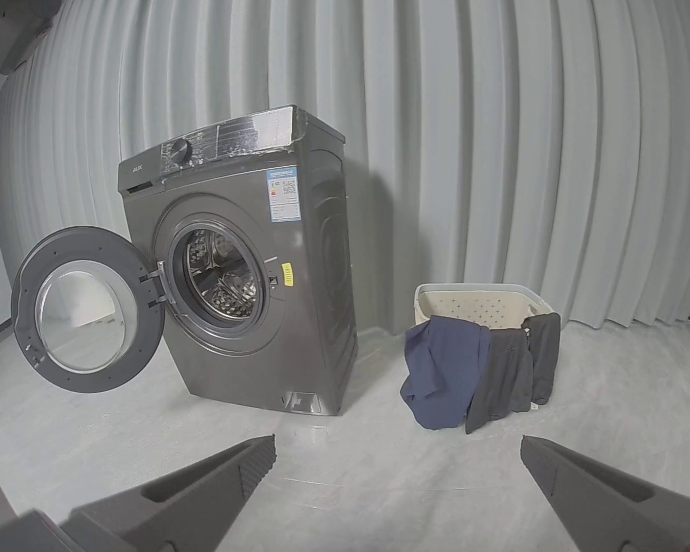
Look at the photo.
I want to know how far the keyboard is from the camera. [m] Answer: This photo doesn't show any keyboard.
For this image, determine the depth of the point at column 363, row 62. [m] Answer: The camera is 0.922 m from the point at column 363, row 62.
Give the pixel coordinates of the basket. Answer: column 483, row 303
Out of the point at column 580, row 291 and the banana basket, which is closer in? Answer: I can't find the banana basket in this picture.
